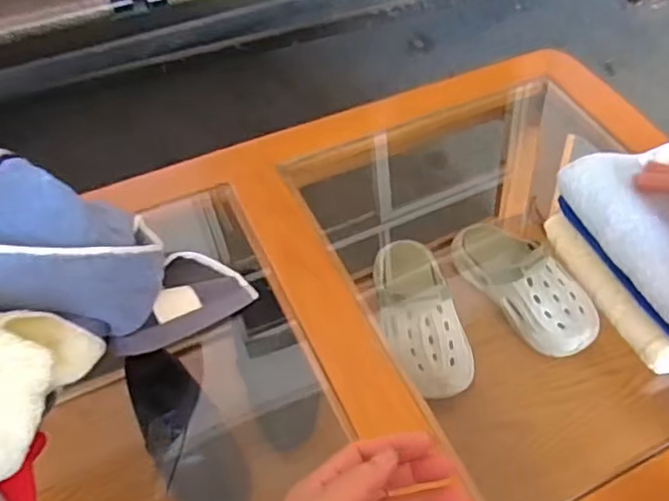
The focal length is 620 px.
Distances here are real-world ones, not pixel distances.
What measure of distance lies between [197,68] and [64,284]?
1.043 meters

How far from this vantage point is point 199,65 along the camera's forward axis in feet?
4.592

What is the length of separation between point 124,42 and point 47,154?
0.955 feet

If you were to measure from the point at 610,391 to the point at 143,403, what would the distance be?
60.4 centimetres

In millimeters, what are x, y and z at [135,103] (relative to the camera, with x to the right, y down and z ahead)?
(-391, -287, 1375)

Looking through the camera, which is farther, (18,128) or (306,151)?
(18,128)

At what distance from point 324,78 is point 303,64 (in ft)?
0.186

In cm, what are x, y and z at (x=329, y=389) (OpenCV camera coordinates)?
(-0.3, 11.4, 50.6)

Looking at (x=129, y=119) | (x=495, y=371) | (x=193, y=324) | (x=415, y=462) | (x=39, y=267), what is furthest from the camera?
(x=129, y=119)

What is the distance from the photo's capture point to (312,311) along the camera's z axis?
0.558m

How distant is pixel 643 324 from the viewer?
0.475 metres

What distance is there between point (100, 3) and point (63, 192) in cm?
66.9

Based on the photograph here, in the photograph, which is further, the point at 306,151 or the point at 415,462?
the point at 306,151

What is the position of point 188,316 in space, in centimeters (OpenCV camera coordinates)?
(-12.3, 5.9, 55.6)

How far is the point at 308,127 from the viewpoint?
2.422ft

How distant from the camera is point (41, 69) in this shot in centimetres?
116.4

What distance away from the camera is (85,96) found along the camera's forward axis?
1.312m

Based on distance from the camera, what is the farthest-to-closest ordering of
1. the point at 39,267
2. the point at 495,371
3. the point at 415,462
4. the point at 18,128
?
the point at 18,128
the point at 495,371
the point at 39,267
the point at 415,462

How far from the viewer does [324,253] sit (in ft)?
1.955

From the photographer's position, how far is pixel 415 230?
118.6cm

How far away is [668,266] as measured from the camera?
17.37 inches

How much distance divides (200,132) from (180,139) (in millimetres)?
45

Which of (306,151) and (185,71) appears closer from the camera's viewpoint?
(306,151)
